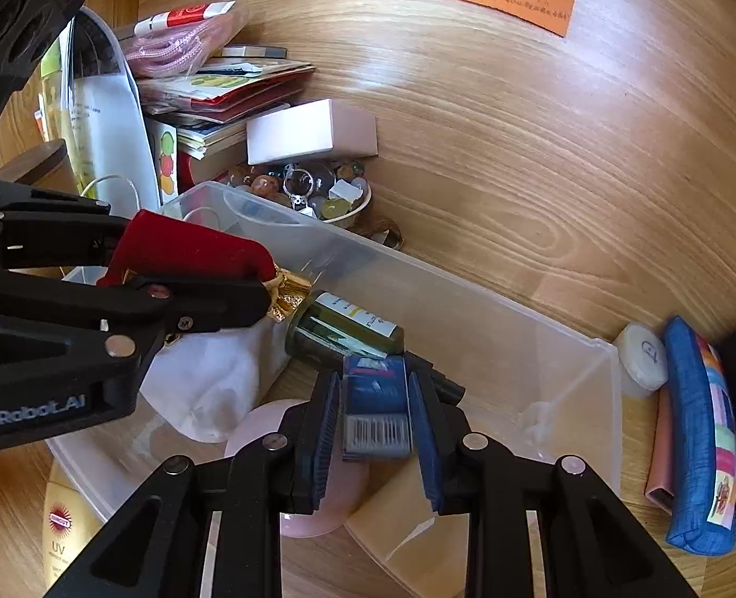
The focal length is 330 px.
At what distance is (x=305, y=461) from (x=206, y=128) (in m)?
0.215

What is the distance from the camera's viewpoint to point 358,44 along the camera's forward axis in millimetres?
193

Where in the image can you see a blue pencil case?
(699, 441)

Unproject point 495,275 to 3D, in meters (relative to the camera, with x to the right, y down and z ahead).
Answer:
(0.110, -0.020, 0.267)

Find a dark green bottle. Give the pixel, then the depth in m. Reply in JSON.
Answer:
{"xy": [345, 330], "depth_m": 0.159}

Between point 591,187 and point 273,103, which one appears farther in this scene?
point 273,103

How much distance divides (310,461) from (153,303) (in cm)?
5.8

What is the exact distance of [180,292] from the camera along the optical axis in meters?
0.088

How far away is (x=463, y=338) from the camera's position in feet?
0.538

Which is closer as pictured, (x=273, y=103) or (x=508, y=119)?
(x=508, y=119)

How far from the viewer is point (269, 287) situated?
0.435ft

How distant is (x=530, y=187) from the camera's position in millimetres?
212

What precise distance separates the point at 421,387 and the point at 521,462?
0.045m

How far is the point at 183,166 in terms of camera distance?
191 millimetres

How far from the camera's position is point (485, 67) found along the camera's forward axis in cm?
17.1

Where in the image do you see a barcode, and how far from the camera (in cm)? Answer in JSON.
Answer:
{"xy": [376, 432], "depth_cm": 11.0}

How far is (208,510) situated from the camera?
0.062 meters

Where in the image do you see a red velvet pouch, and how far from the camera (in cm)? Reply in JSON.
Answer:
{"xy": [186, 250], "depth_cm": 9.6}

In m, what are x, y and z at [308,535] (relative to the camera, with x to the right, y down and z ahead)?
(-0.025, 0.099, 0.110)

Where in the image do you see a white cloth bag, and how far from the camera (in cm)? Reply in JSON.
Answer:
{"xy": [207, 377], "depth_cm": 13.4}

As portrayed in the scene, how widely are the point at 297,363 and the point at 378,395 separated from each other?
0.066 meters

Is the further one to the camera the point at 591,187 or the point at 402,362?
the point at 591,187

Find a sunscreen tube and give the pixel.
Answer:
[62,525]
